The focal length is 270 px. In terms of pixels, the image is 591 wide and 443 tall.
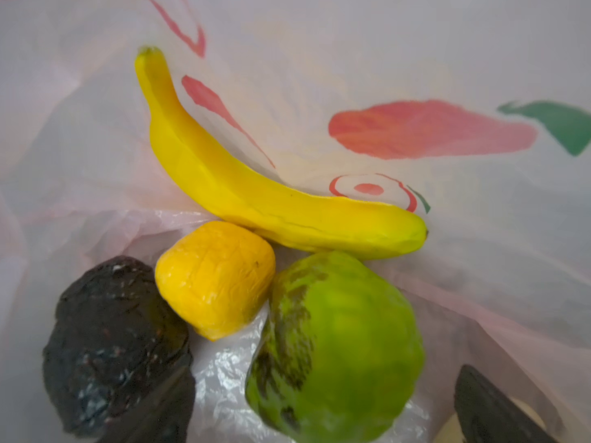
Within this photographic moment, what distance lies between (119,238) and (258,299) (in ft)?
0.37

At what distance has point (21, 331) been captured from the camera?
0.18m

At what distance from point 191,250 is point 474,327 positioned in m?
0.17

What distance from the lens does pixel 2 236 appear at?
0.20 meters

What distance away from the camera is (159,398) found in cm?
8.1

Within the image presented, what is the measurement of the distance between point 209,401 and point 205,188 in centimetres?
11.5

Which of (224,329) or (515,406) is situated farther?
(224,329)

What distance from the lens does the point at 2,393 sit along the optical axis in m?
0.18

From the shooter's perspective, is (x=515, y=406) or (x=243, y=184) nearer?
(x=515, y=406)

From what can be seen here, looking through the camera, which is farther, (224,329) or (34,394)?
(34,394)

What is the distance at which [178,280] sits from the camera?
133 millimetres

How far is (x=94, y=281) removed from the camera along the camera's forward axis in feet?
0.46

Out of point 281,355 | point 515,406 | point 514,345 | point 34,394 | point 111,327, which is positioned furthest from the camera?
point 34,394

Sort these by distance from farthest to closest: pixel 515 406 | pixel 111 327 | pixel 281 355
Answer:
pixel 111 327, pixel 281 355, pixel 515 406

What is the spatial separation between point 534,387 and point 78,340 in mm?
234

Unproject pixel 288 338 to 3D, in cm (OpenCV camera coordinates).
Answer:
(-0.2, 4.0, 9.9)

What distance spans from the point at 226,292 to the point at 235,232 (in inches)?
1.16

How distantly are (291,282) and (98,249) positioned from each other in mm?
144

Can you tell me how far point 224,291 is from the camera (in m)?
0.13

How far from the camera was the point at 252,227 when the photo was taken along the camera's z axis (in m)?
0.16

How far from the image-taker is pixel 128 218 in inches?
7.58

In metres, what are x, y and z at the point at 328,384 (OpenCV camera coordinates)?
(0.012, 0.051, 0.091)

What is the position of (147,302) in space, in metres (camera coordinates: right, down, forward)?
(-0.068, 0.036, 0.136)
